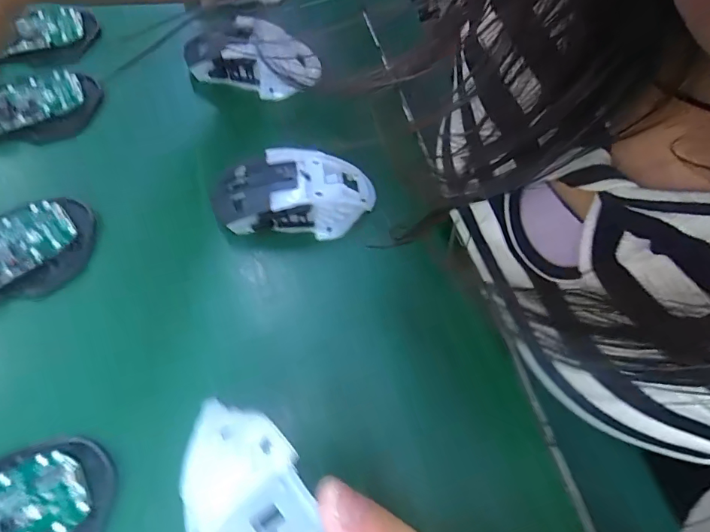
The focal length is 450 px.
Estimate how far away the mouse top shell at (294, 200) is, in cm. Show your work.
Edge pixels: (215, 186), (376, 200)
True span ≈ 11.7 cm
Apparent span = sqrt((376 - 215)^2 + (200 - 186)^2) = 162 px
Distance = focal length * true span / apparent span = 450 * 11.7 / 162 = 32.5 cm
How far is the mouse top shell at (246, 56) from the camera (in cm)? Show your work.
Edge pixels: (188, 40), (320, 79)
True span ≈ 12.0 cm
Apparent span = sqrt((320 - 188)^2 + (79 - 40)^2) = 138 px
Distance = focal length * true span / apparent span = 450 * 12.0 / 138 = 39.1 cm
